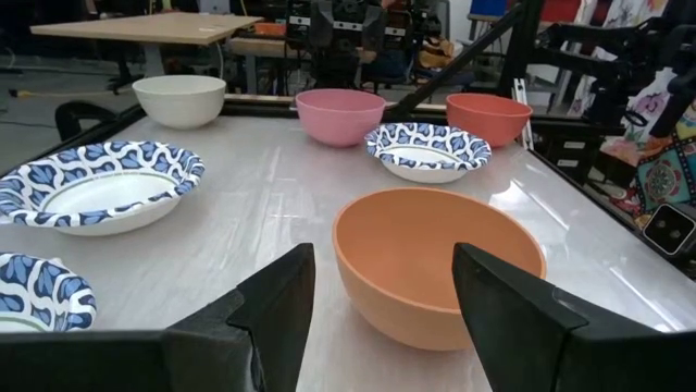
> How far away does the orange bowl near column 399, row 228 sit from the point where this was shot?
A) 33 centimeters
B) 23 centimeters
A
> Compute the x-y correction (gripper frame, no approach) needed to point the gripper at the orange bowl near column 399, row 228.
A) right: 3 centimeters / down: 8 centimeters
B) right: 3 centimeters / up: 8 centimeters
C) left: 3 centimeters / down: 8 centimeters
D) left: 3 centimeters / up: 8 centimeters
A
